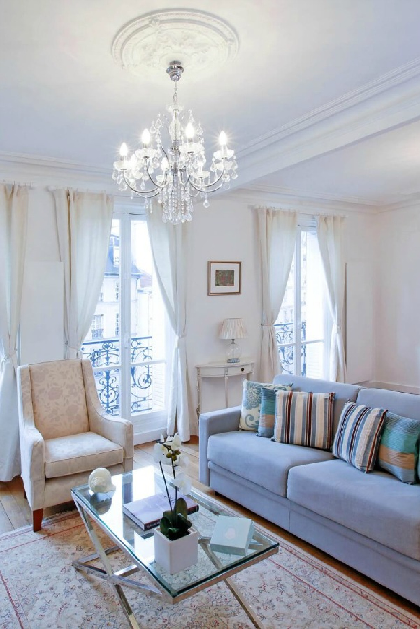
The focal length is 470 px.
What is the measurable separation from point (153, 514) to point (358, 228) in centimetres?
529

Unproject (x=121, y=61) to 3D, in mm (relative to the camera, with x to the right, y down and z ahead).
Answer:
(-443, -1264, 2346)

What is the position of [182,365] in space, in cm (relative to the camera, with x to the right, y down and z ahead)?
(-28, 53, 489)

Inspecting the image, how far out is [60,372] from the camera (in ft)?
12.4

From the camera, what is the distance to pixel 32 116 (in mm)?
3092

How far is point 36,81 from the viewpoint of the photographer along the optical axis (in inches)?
101

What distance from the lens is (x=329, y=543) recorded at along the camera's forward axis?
2.64 m

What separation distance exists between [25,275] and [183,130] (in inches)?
80.7

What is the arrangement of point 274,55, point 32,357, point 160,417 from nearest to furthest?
point 274,55, point 32,357, point 160,417

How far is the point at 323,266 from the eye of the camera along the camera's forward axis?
6.06m

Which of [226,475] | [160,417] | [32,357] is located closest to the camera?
[226,475]

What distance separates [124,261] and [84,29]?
9.10 ft

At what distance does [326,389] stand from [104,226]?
8.14 ft

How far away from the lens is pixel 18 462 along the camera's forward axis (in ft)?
13.0

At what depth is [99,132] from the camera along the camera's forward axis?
3389mm

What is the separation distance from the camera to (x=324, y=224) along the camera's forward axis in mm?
6070

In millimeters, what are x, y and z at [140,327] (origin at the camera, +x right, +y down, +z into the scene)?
(-725, 138, 4906)

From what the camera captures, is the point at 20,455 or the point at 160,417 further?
the point at 160,417

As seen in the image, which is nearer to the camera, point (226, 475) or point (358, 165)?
point (226, 475)

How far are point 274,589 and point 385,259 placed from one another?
5149mm

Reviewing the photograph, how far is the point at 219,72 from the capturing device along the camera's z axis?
8.18 ft

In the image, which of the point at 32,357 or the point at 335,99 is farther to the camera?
the point at 32,357

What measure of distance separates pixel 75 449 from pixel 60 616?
113 cm
